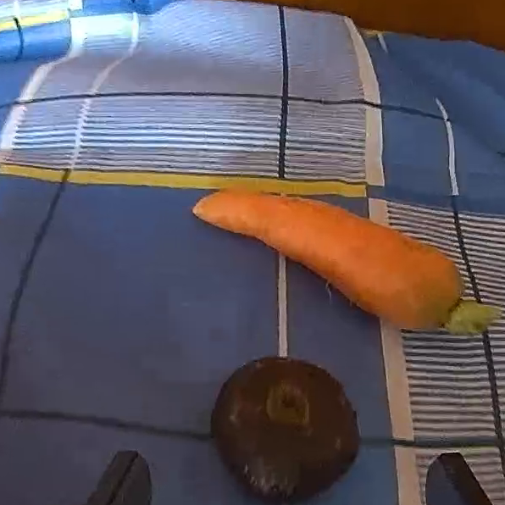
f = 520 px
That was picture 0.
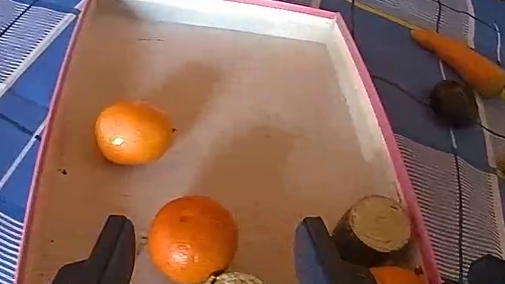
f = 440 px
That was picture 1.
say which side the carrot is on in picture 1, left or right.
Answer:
right
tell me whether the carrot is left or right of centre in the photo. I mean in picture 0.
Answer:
right
